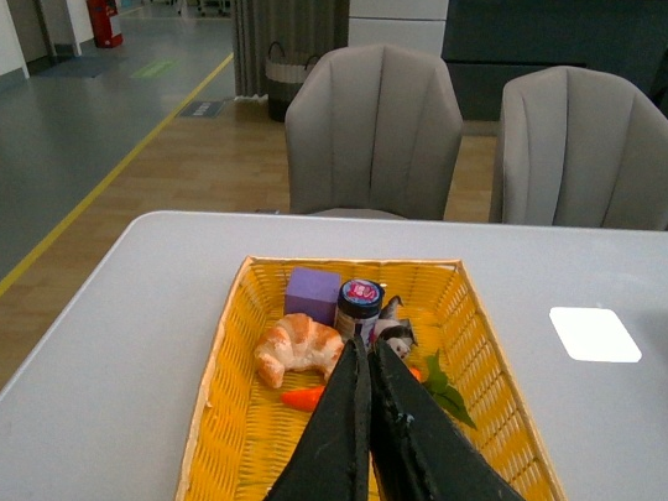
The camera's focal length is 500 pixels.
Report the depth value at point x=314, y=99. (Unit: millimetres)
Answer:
About 1175 mm from the camera.
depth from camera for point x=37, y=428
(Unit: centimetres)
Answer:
Point x=37, y=428 sits about 48.0 cm away.
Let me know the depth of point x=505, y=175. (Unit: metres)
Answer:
Its depth is about 1.068 m.
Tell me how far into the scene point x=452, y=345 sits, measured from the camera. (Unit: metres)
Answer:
Approximately 0.569 m.
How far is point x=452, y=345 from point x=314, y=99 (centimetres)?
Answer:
I get 78.7 cm.
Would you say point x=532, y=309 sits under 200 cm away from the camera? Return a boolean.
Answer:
True
